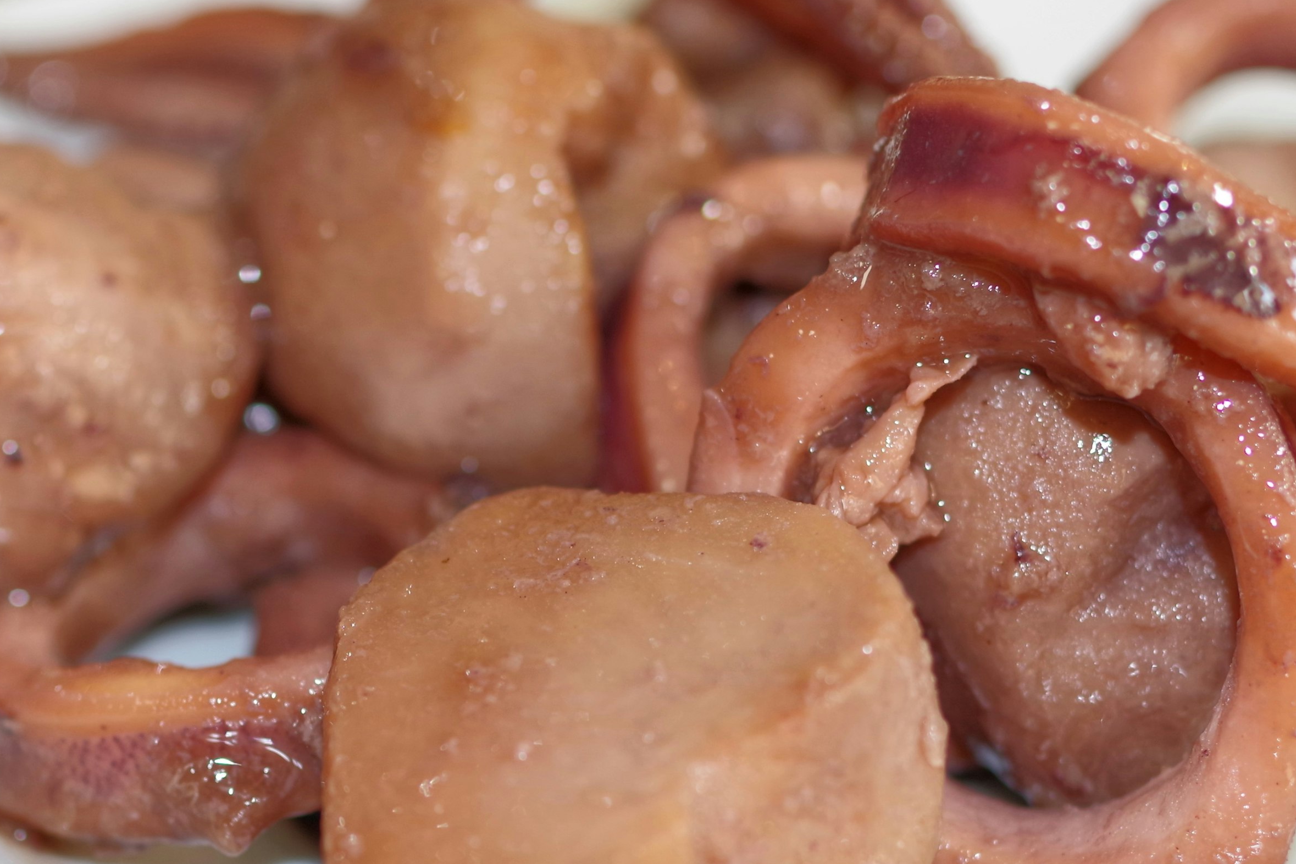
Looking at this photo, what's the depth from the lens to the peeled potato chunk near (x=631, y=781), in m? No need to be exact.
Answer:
0.16 m
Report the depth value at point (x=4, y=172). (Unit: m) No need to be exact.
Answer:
0.20 m
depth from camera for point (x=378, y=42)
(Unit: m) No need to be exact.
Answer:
0.20 m
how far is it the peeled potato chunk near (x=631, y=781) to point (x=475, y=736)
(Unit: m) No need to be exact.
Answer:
0.01 m
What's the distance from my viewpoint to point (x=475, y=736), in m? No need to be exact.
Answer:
0.16 m
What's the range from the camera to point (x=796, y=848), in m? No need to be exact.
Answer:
0.16 m
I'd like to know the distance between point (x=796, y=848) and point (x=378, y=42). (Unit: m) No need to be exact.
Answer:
0.08 m
